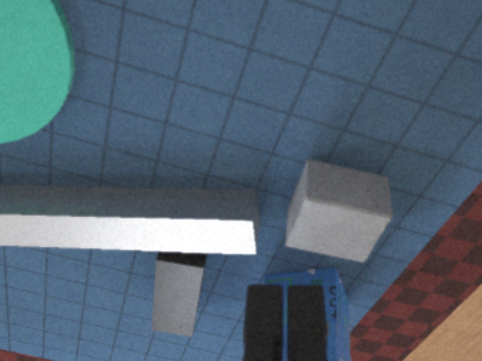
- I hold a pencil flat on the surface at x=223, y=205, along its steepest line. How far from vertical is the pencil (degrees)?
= 0
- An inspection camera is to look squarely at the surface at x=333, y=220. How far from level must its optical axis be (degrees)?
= 90
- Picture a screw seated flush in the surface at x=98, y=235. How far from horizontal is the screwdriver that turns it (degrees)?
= 90
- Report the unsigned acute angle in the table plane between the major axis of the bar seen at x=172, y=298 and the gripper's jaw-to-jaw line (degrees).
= 78
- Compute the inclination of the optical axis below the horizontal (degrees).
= 44
